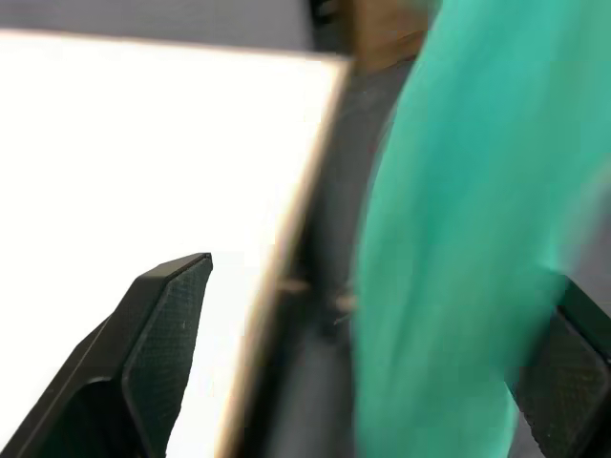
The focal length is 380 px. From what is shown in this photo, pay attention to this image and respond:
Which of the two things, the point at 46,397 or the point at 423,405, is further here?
the point at 423,405

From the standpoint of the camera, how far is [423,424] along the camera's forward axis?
0.266ft

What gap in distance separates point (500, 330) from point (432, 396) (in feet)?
0.065

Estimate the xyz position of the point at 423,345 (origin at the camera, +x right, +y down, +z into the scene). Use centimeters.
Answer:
(2.5, 2.4, 7.7)

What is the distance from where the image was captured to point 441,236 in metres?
0.074

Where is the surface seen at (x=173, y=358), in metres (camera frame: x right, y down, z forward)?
(-0.026, 0.026, 0.075)

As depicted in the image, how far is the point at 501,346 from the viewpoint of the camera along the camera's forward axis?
7.4 cm

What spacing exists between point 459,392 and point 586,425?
0.83 inches

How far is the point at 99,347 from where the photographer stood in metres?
0.062

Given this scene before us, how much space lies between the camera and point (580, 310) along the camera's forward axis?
67 millimetres

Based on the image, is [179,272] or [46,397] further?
[179,272]

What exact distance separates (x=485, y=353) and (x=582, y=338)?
17 millimetres

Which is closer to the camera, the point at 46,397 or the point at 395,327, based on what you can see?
the point at 46,397

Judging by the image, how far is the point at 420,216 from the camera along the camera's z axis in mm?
76

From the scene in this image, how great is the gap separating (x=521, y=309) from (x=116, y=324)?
75 mm

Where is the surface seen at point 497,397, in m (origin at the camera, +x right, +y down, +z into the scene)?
(0.041, 0.035, 0.078)

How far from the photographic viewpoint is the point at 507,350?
0.244ft

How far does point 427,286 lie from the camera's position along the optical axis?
0.075 meters

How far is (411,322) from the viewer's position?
0.077m
